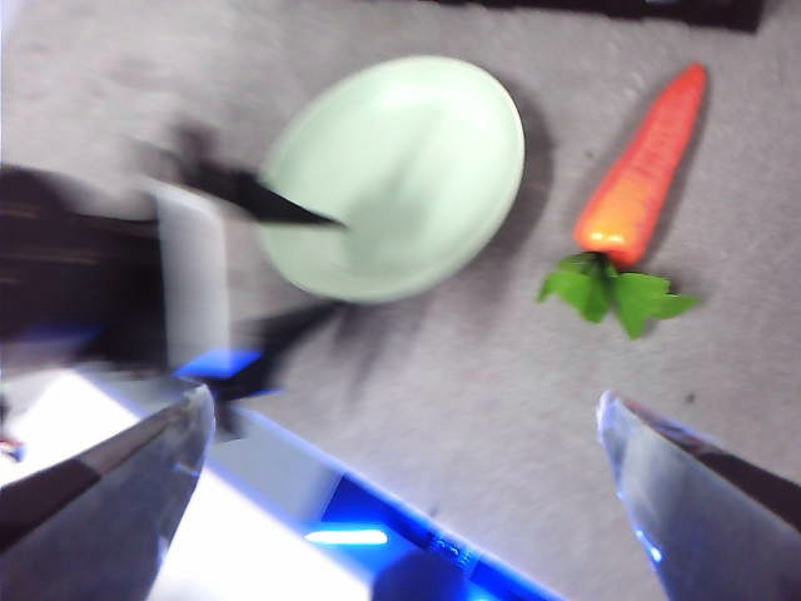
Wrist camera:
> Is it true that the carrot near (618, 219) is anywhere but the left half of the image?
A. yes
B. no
A. yes
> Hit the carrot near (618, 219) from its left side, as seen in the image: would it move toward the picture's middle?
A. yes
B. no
B. no
